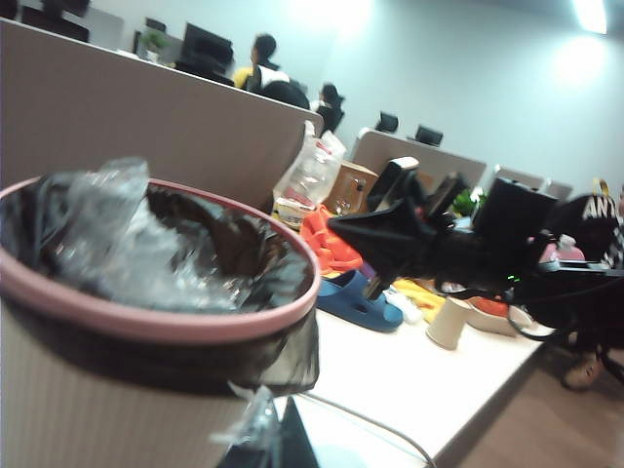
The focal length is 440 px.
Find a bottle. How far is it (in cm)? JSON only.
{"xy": [307, 179], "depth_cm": 114.3}
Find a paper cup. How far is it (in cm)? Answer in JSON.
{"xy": [448, 323], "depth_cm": 97.7}
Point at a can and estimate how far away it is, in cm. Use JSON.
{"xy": [98, 420], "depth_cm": 27.1}
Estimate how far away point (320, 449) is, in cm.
57.0
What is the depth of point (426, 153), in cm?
172.2
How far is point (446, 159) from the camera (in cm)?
187.8
